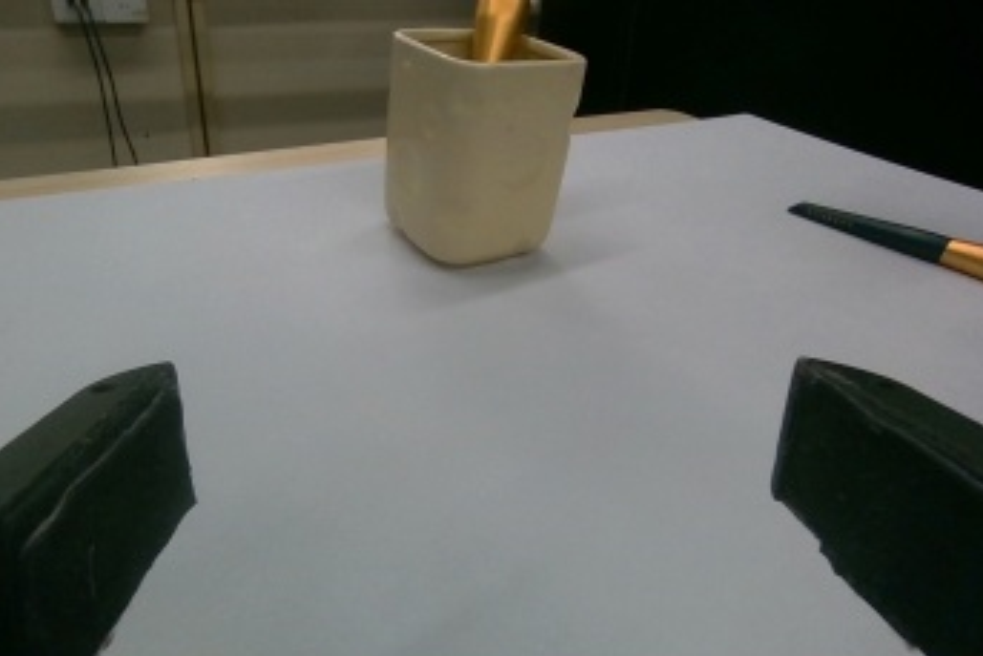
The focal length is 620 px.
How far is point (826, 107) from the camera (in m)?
1.044
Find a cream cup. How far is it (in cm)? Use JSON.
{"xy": [477, 138], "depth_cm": 29.7}
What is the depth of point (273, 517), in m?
0.203
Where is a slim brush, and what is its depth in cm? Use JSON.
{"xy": [924, 247], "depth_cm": 40.2}
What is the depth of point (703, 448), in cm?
24.4
